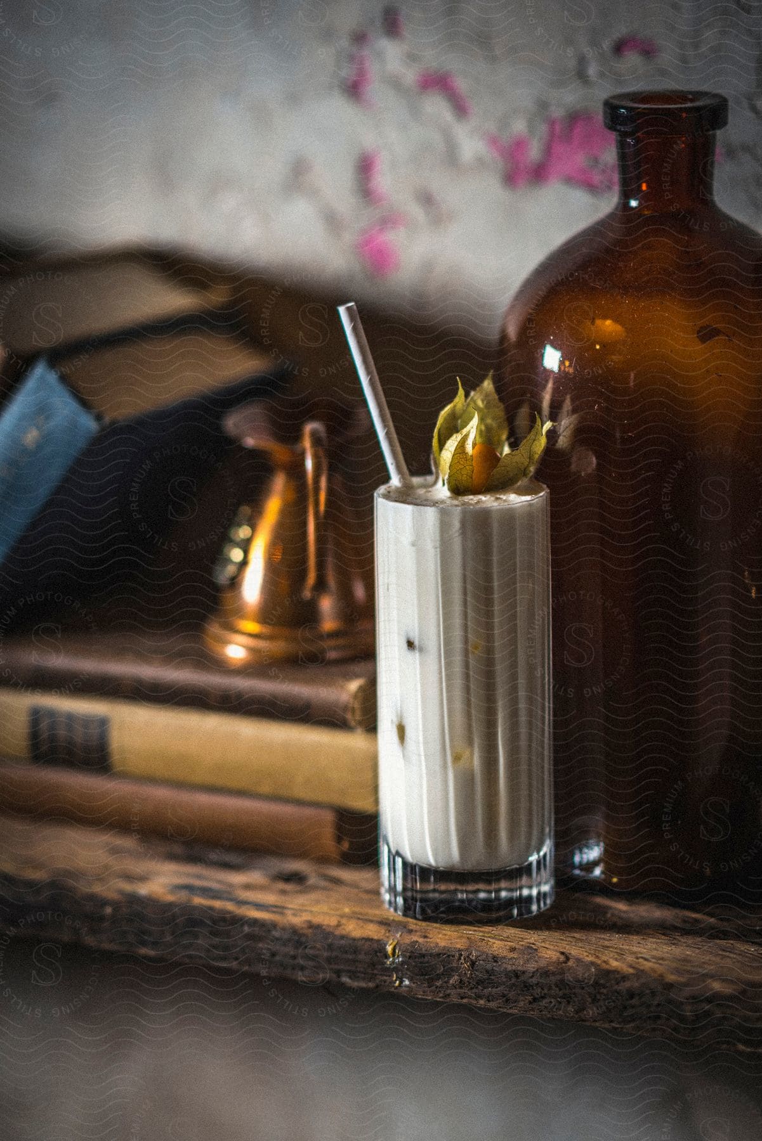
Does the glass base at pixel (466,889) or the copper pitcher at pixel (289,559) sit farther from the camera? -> The copper pitcher
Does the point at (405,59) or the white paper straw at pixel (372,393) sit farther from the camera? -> The point at (405,59)
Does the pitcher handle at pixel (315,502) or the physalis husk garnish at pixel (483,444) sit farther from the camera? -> The pitcher handle
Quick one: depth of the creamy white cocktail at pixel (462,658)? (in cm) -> About 58 cm
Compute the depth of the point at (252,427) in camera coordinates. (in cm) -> About 70 cm
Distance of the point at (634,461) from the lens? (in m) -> About 0.59 m
